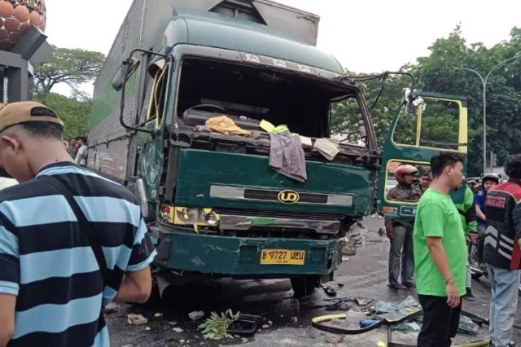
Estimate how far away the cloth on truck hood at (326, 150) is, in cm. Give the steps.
Edges: (313, 148), (339, 148)
True span: about 25.1 cm
Span in the image = 339 - 313 = 26 px
Focal length: about 450 px
Distance from the camera = focal length * true span / span in the image = 450 * 25.1 / 26 = 434.4 cm
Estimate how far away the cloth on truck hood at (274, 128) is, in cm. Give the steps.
Edges: (259, 123), (288, 130)
True span: about 30.3 cm
Span in the image = sqrt((288 - 259)^2 + (130 - 123)^2) = 30 px
Distance from the camera = focal length * true span / span in the image = 450 * 30.3 / 30 = 454.5 cm
